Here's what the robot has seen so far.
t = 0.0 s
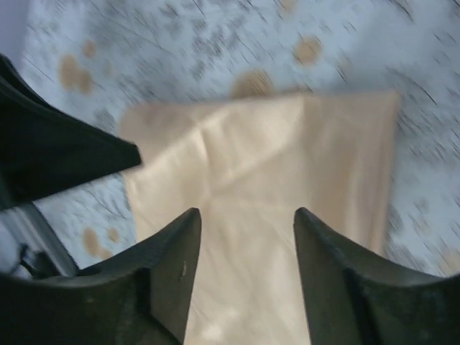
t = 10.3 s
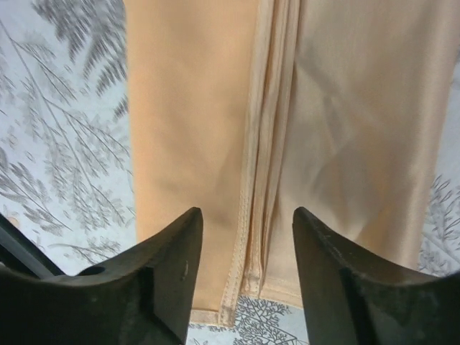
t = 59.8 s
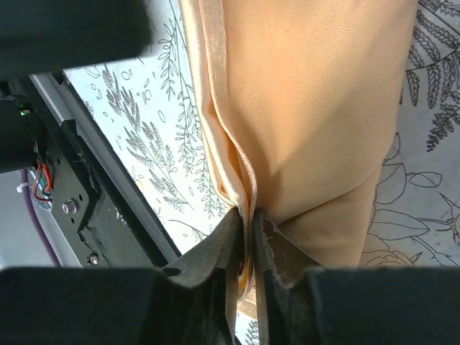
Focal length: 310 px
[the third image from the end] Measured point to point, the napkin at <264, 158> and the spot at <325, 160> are 5.0 cm apart.
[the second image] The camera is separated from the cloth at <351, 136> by 15.0 cm.
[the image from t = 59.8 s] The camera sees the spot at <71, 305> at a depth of 3.2 cm.
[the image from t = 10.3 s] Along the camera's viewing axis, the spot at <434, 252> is 15.0 cm out.
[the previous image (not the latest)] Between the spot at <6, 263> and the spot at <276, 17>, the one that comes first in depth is the spot at <276, 17>.
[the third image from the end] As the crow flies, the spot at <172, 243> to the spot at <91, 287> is 5.0 cm.
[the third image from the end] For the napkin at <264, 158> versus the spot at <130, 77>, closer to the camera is the napkin at <264, 158>.
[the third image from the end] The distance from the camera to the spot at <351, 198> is 20.8 cm.
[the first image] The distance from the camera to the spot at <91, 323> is 5.4 cm.
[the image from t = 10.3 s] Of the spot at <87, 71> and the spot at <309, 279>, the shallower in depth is the spot at <309, 279>.
